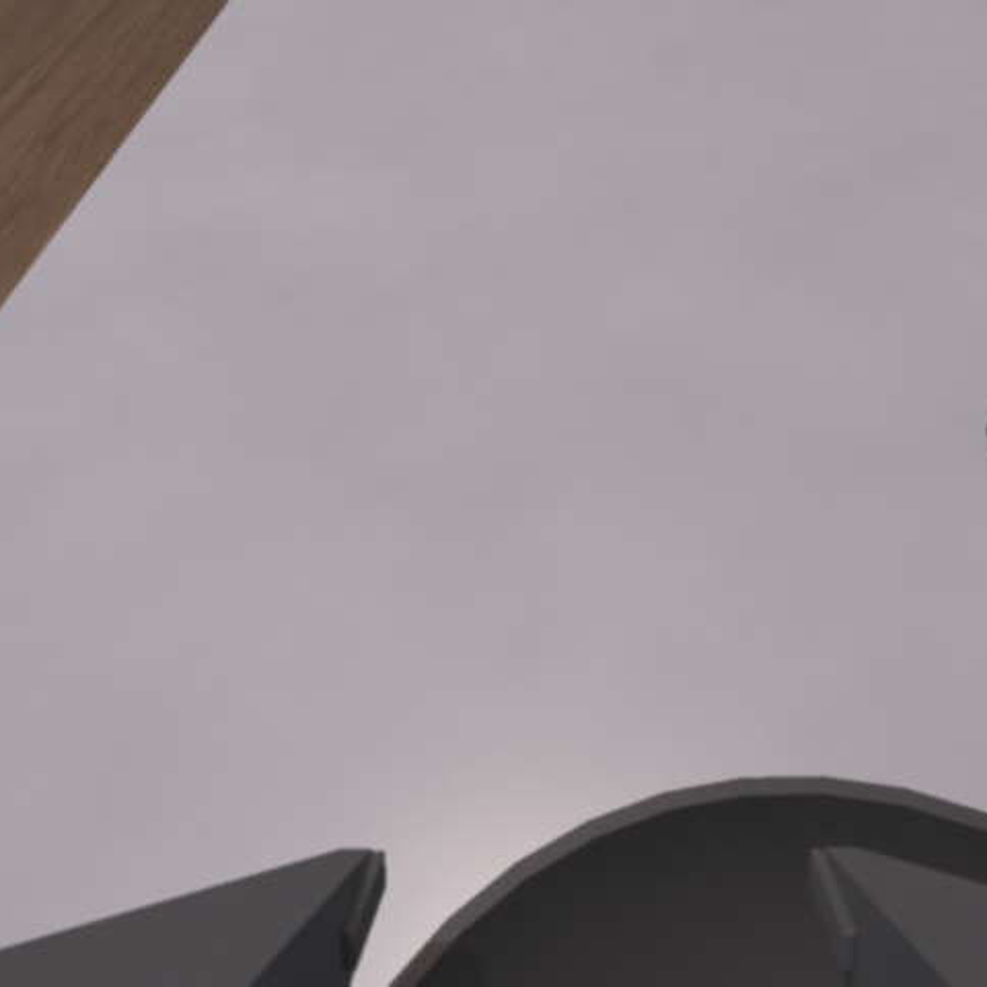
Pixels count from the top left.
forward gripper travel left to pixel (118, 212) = 236 mm
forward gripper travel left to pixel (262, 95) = 292 mm
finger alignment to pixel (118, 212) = left: 162 mm / up: 98 mm
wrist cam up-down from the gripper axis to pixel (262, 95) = up: 146 mm
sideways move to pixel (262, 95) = left: 128 mm
